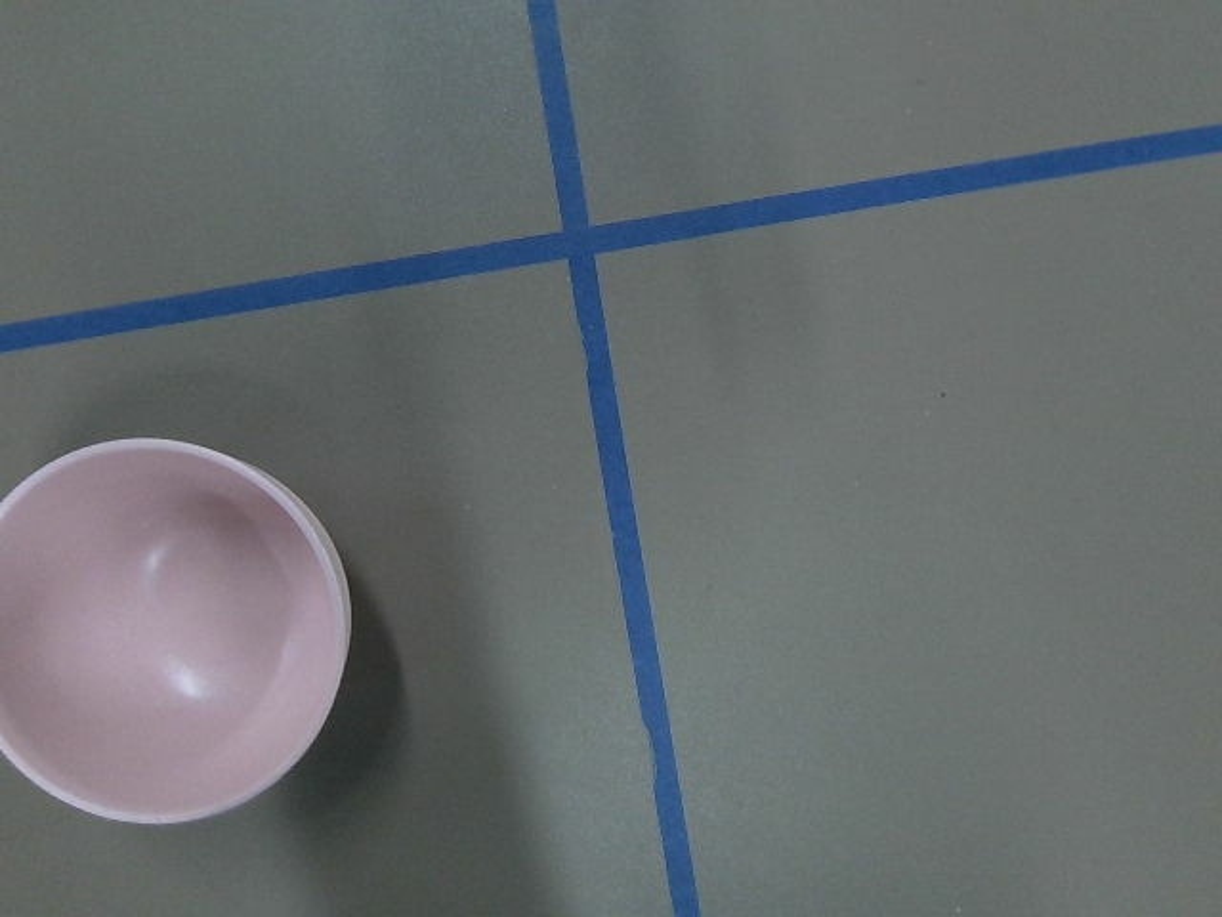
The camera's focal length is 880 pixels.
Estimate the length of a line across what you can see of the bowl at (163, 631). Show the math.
Actual size ≈ 12.1 cm
Opposite edges: (175, 442), (175, 822)
Size in the image = 822 − 442 = 380 px
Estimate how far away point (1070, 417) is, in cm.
33.4
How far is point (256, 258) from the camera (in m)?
0.326
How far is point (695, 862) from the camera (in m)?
0.340
